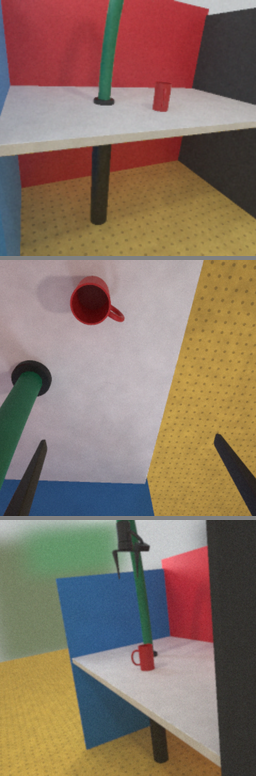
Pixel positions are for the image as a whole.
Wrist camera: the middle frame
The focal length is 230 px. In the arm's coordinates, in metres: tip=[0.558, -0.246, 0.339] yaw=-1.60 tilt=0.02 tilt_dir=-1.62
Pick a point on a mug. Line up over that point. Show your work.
Mug: at (93, 302)
Spot straight below the gripper: (109, 300)
Error right in the picture ~ -0.032 m
Error up in the picture ~ -0.001 m
Picture right, in the arm's axes = (cos(yaw), sin(yaw)) = (cos(-1.60), sin(-1.60)) = (-0.029, -1.000)
Picture up, in the arm's axes = (-sin(yaw), cos(yaw)) = (1.000, -0.029)
Move = error right * picture right + error up * picture up = -0.032 * (-0.029, -1.000) + (-0.001) * (1.000, -0.029) = (0.000, 0.032) m
Target = tip + move = (0.558, -0.246) + (0.000, 0.032) = (0.558, -0.214) m
Length of the move = sqrt(0.000**2 + 0.032**2) = 0.032 m
Lined up before the move (within 0.02 m)? 0.032 >= 0.02, so no
